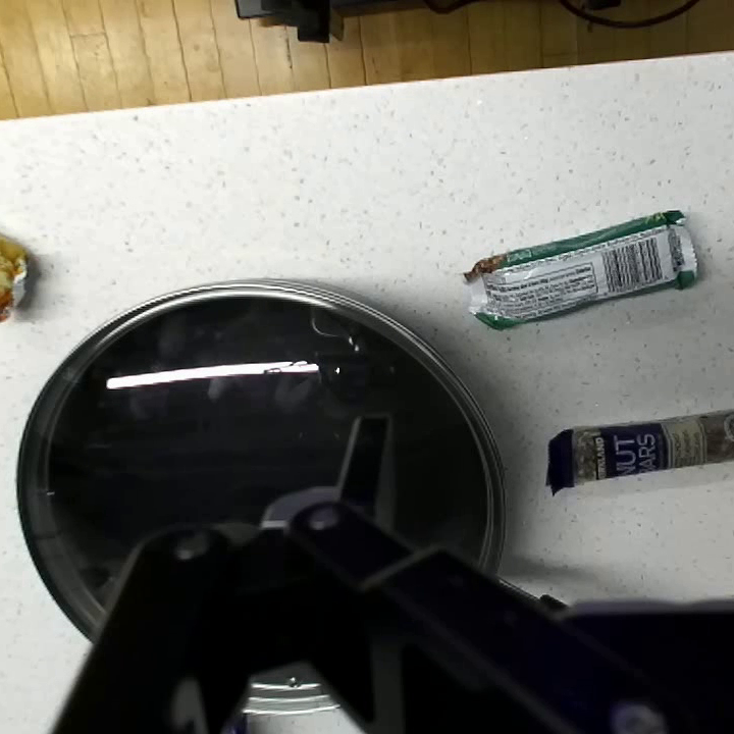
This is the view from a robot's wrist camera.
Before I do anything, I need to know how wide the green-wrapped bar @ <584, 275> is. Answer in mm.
40 mm

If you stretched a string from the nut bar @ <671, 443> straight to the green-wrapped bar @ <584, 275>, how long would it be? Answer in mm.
It's about 123 mm.

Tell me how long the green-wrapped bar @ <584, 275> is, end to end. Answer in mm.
That's around 132 mm.

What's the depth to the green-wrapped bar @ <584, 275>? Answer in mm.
Maybe 423 mm.

